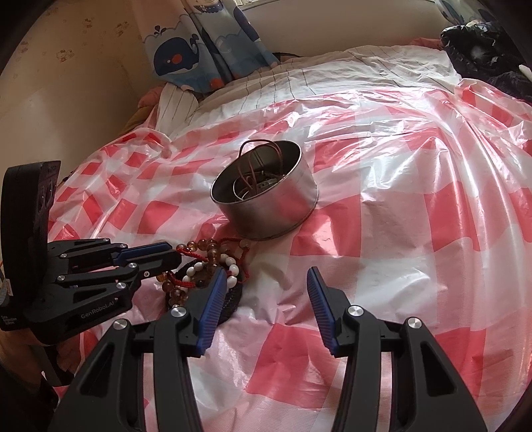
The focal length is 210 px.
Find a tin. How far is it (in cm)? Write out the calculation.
Pixel: (275, 212)
Edges: (227, 218), (304, 159)
Span in the image = √((304 − 227)² + (218 − 159)²) = 97 px
Actual span ≈ 8.7 cm
Depth = focal length × actual span ÷ span in the image = 210 × 8.7 ÷ 97 = 18.8 cm
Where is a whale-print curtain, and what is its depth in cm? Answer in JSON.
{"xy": [186, 56], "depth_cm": 66.2}
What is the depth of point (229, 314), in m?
0.15
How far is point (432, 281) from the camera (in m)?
0.10
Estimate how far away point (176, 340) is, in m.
0.06
